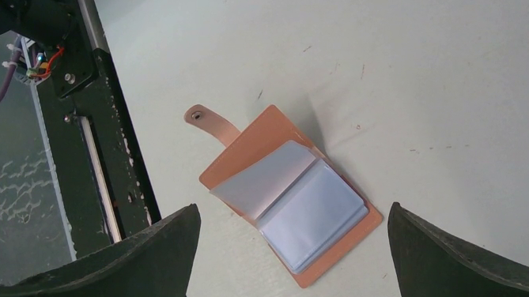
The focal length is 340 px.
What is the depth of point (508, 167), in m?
0.294
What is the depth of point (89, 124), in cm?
45.2
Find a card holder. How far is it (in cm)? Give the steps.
Position in the image: (275, 179)
Opposite edges: (204, 107), (344, 254)
Size in pixels = sqrt((344 - 204)^2 + (254 - 107)^2) = 203 px
Physical size: about 19.0 cm
Distance = focal length * physical size / size in pixels = 340 * 19.0 / 203 = 31.8 cm
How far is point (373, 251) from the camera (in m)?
0.320
